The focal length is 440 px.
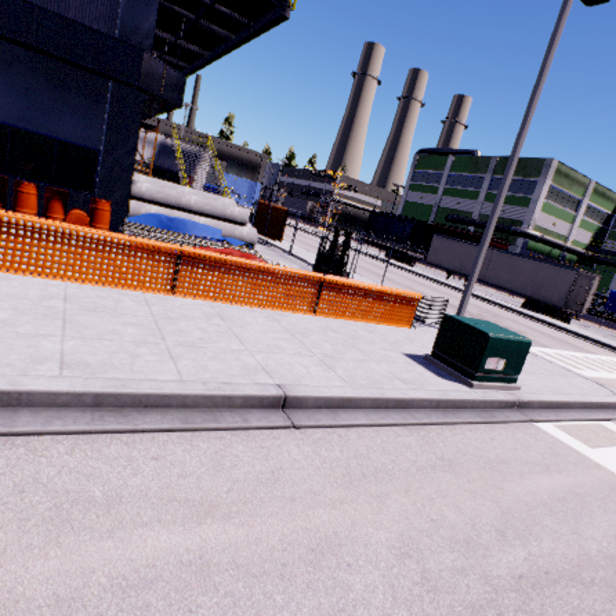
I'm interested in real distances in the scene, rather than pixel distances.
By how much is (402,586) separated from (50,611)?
2.42 meters

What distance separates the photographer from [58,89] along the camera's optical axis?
14.5 m

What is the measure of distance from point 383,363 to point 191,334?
3509mm

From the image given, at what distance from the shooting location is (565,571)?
3.94 metres

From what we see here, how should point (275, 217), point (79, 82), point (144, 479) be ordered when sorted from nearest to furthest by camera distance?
1. point (144, 479)
2. point (79, 82)
3. point (275, 217)

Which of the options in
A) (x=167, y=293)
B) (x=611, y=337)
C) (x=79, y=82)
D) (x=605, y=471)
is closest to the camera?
(x=605, y=471)

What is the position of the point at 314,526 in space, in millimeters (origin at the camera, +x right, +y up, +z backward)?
(70, -1964, -3848)

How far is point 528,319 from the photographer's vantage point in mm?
25630

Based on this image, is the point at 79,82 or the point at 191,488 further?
the point at 79,82

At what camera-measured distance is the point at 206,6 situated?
15168mm

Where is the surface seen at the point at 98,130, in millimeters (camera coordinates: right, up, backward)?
(-6521, 5563, -15153)

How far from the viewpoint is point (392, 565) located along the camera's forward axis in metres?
3.57

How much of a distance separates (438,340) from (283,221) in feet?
58.4

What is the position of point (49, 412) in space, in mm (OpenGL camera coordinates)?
(-2533, -1053, -4603)

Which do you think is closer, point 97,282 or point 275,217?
point 97,282

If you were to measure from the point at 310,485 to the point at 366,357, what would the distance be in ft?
14.1

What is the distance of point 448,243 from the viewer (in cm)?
3890

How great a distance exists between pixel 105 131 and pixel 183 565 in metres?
15.0

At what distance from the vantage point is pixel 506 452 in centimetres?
632

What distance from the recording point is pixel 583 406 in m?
9.32

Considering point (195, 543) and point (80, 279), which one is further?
point (80, 279)

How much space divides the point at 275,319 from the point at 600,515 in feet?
21.8

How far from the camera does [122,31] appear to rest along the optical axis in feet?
47.5
